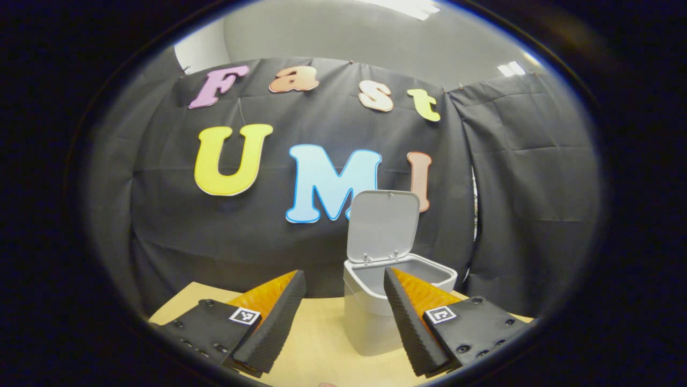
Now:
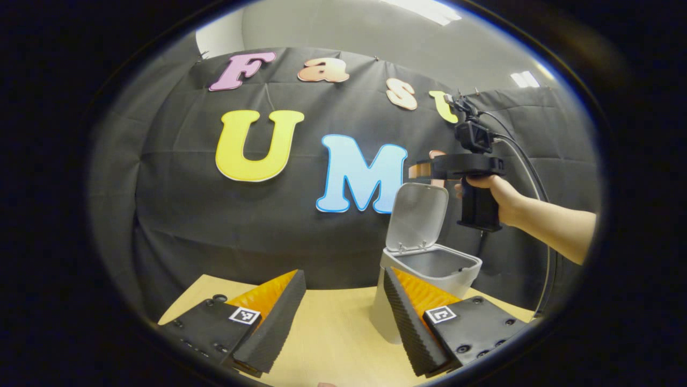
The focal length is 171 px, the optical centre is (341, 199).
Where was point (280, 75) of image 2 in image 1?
[252, 88]
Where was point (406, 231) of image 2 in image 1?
[372, 242]
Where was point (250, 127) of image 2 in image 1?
[223, 143]
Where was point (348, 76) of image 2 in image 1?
[318, 83]
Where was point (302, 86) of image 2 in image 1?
[273, 97]
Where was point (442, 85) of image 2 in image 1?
[422, 83]
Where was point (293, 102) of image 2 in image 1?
[264, 115]
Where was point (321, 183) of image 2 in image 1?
[290, 194]
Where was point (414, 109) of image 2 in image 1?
[389, 111]
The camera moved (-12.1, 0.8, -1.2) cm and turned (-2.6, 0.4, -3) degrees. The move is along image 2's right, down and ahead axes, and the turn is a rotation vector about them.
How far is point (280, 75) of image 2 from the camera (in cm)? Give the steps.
Same point in image 1: (252, 88)
Lens distortion: too large to triangulate
Depth ≈ 59.0 cm
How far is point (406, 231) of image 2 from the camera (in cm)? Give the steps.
Same point in image 1: (372, 242)
Lens distortion: too large to triangulate
Depth ≈ 47.6 cm
